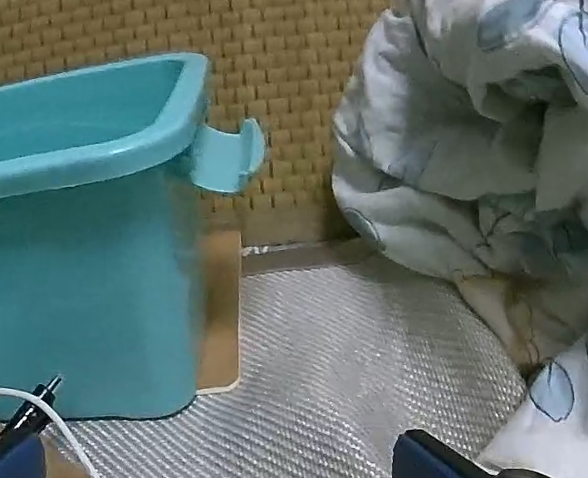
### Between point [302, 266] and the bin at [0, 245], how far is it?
approximately 0.237 meters

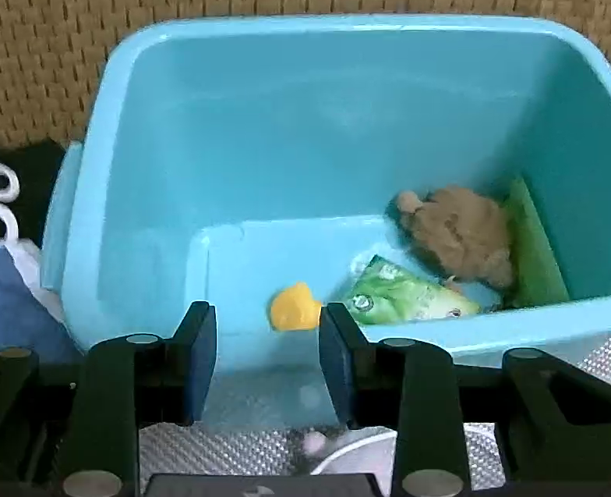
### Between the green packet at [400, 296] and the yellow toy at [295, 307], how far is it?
approximately 0.063 meters

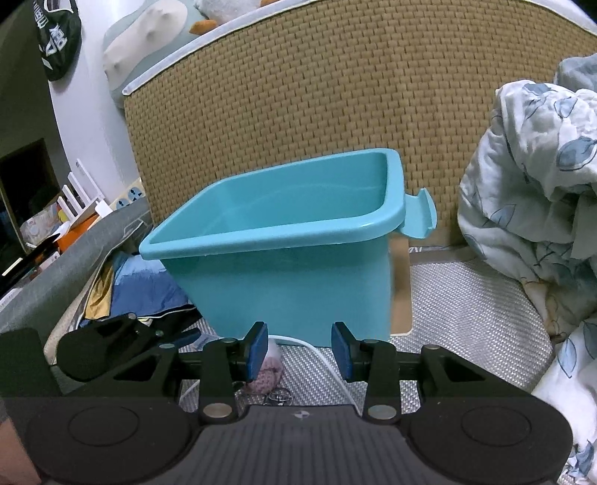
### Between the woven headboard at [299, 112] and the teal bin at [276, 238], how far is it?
approximately 0.292 meters

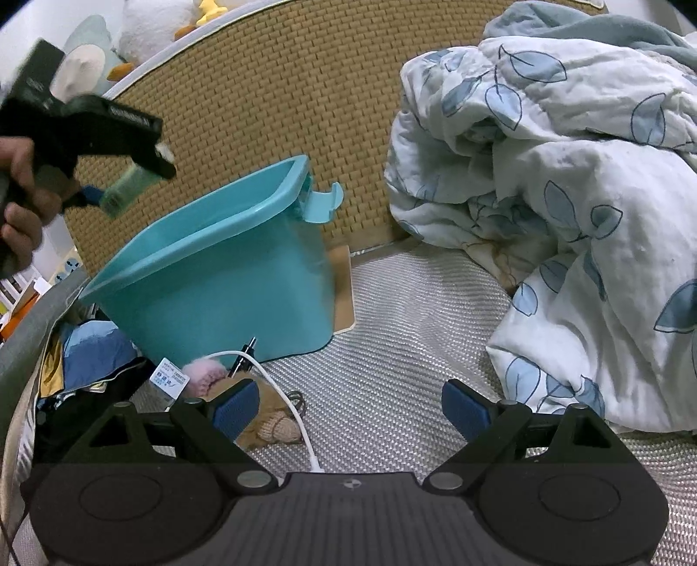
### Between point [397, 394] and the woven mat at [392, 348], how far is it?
approximately 0.046 meters

